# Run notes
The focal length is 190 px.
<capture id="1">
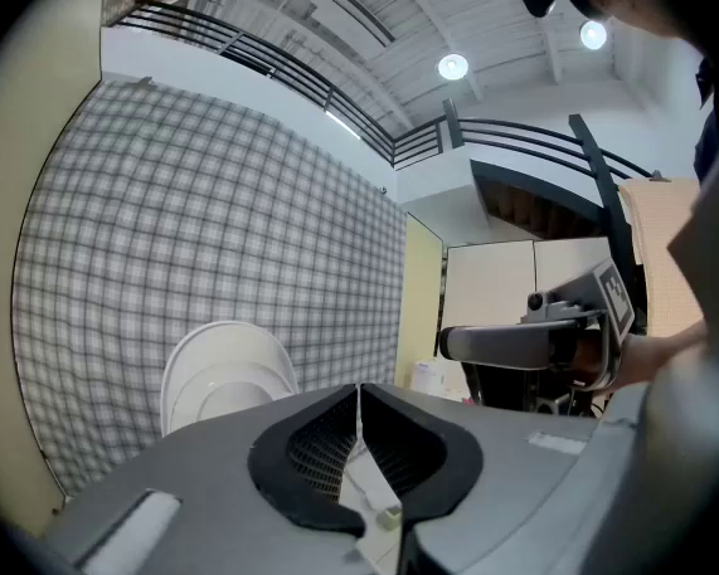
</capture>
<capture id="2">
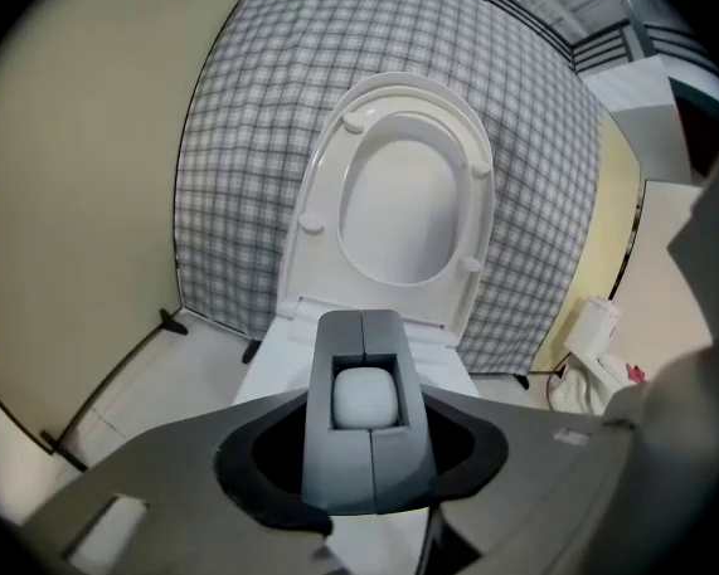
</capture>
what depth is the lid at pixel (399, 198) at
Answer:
34.8 centimetres
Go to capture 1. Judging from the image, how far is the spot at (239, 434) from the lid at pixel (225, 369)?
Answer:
41.5 centimetres
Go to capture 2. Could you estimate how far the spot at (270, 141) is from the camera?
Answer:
47.6 centimetres
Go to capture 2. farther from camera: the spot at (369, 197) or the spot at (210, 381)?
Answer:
the spot at (210, 381)
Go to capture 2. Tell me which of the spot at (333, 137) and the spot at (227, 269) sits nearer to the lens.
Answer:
the spot at (333, 137)
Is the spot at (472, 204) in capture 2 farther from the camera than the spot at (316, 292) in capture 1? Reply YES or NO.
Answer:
NO
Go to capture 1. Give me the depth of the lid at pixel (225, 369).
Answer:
35.1 centimetres
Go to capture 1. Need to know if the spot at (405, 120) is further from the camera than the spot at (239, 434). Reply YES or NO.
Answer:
YES
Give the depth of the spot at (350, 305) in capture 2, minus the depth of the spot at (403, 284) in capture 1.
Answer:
-98.0 centimetres
